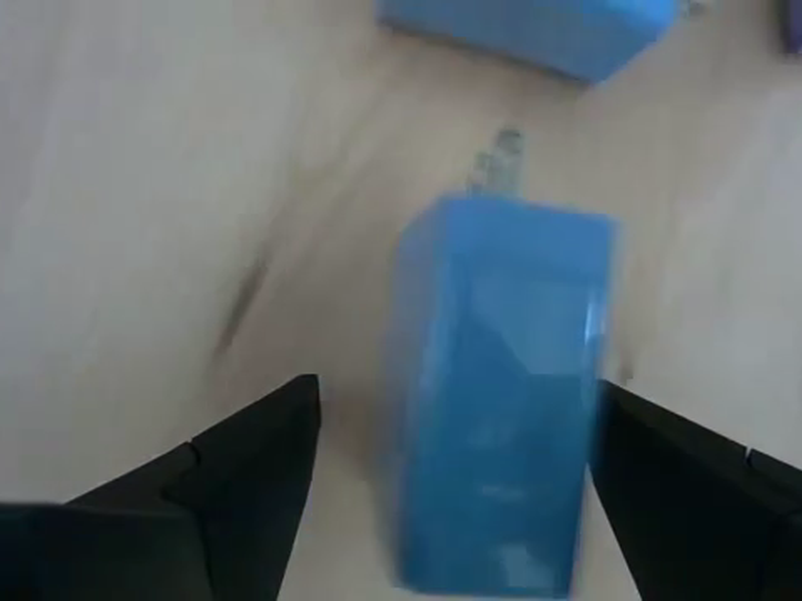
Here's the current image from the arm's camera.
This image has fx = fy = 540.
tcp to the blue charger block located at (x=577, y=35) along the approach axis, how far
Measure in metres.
Around 0.024 metres to go.

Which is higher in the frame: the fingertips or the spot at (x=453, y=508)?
In the frame, the fingertips appear higher than the spot at (x=453, y=508).

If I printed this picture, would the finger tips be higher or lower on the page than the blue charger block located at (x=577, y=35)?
In the picture, the finger tips appear lower than the blue charger block located at (x=577, y=35).

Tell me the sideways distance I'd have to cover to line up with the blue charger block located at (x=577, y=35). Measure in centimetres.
Something like 2.6 centimetres right.

